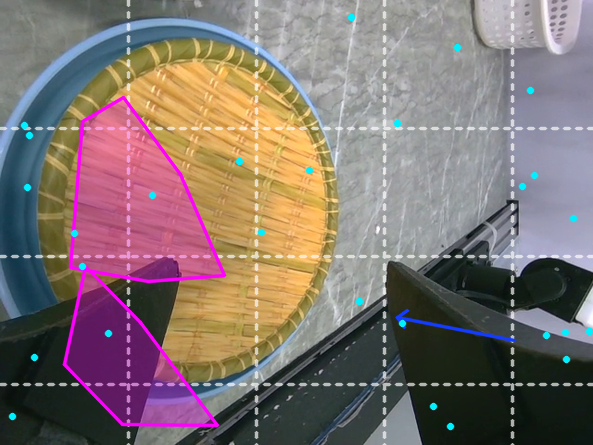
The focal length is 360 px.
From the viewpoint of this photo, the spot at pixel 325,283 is 31.0 centimetres away.
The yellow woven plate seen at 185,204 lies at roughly 19.0 centimetres from the camera.
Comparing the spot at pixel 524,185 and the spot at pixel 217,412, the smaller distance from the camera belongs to the spot at pixel 217,412.
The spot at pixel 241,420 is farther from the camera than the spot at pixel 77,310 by 17.1 centimetres.
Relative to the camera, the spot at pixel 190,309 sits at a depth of 19.2 centimetres.
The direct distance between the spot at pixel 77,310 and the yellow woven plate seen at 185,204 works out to 10.5 centimetres.
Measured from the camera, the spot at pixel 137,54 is 15.3 centimetres away.
